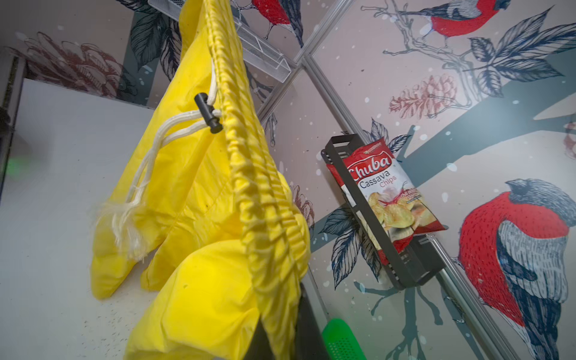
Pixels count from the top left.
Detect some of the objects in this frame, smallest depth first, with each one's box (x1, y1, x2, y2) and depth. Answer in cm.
- black plastic basket: [321, 134, 445, 290], 50.5 cm
- red chips bag: [327, 139, 445, 265], 50.6 cm
- green perforated plastic object: [322, 319, 366, 360], 59.4 cm
- white wire rack: [148, 0, 292, 82], 69.8 cm

